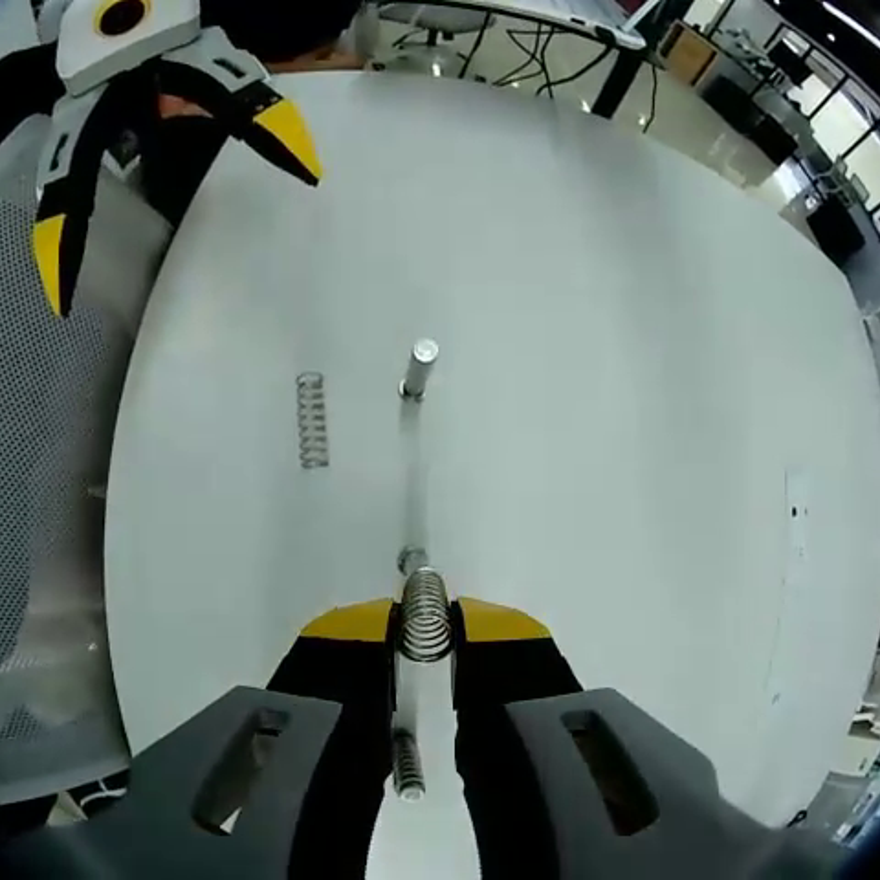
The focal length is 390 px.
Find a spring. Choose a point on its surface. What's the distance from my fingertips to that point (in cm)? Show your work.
Where the fingertips would meet: at (422, 613), depth ≈ 12.5 cm
Spring: at (312, 398), depth ≈ 21.7 cm
Forward = object depth − fingertip depth = 21.7 − 12.5 = 9.2 cm
Right of the fingertips ≈ -6.0 cm
Down from the fingertips ≈ -8.3 cm
Straight-line distance = √(forward² + right² + down²) = √(9.2² + (-6.0)² + (-8.3)²) = 13.8 cm
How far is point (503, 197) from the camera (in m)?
0.269
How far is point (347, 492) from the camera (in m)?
0.207
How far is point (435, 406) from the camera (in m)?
0.223
